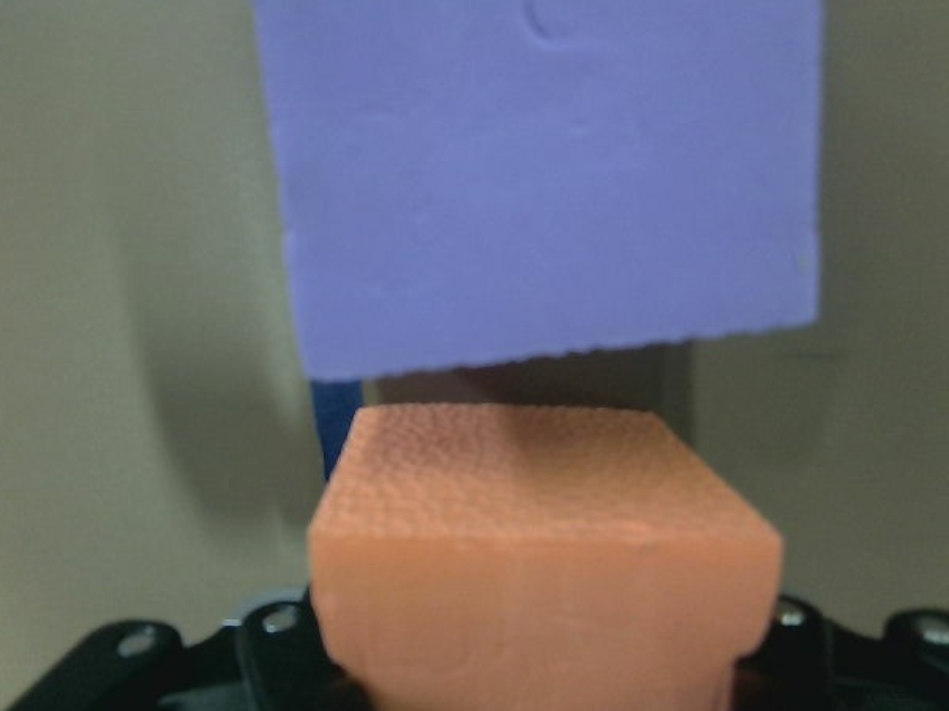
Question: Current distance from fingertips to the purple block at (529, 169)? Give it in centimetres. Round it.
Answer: 10 centimetres.

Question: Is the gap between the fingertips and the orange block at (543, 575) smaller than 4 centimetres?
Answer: No.

